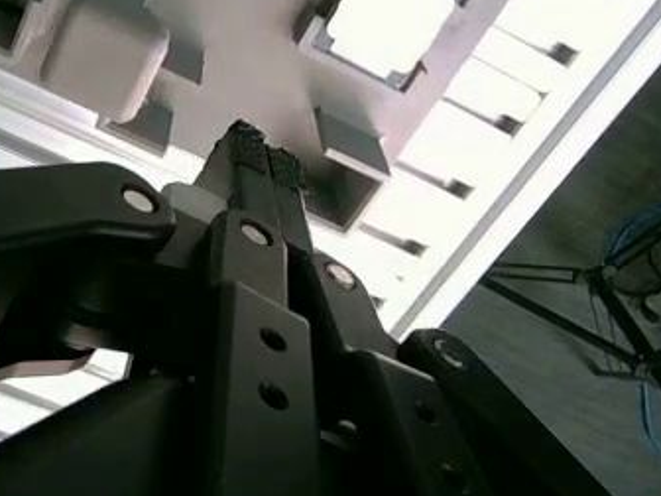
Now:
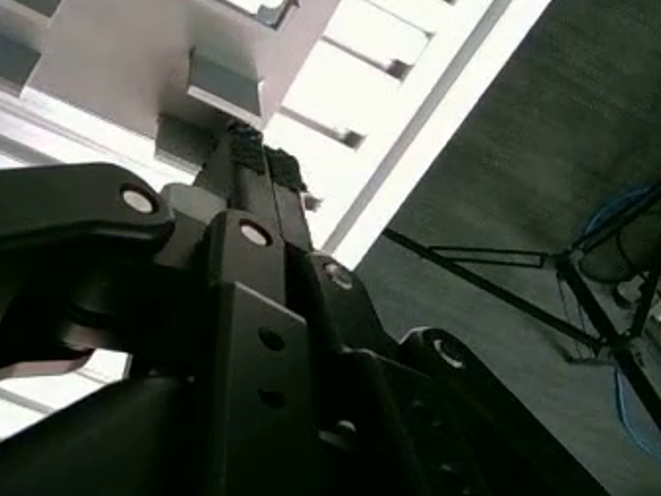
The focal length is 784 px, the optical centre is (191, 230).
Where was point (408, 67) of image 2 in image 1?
[519, 124]
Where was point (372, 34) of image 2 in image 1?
[489, 94]
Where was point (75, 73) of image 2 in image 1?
[204, 129]
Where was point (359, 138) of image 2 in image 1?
[467, 189]
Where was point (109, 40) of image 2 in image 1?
[239, 99]
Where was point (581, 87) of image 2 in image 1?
hidden
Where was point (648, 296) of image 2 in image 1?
out of view
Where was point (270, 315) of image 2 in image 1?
on the gripper
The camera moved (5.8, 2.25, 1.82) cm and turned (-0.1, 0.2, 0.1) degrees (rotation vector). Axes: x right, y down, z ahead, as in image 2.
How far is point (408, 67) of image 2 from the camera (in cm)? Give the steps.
In image 1: (519, 124)
Lens distortion: small
With the camera's turn undone = (519, 124) rotated by (0.1, -0.2, -0.1) degrees = (516, 122)
Shift in x = 516 - 408 = 108 px
Pixels from centre = 516 - 191 = 325 px
Depth = (focal length · move right - pixels from centre · move ahead) / shift = (784 · 5.8 - 325 · 1.82) / 108 = (4547.2 - 591.5) / 108 = 3955.7 / 108 = 36.6 cm
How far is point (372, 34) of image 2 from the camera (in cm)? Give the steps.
In image 1: (489, 94)
Lens distortion: small
With the camera's turn undone = (489, 94) rotated by (0.1, -0.2, -0.1) degrees = (486, 92)
Shift in x = 486 - 372 = 114 px
Pixels from centre = 486 - 191 = 295 px
Depth = (focal length · move right - pixels from centre · move ahead) / shift = (784 · 5.8 - 295 · 1.82) / 114 = (4547.2 - 536.9) / 114 = 4010.3 / 114 = 35.2 cm
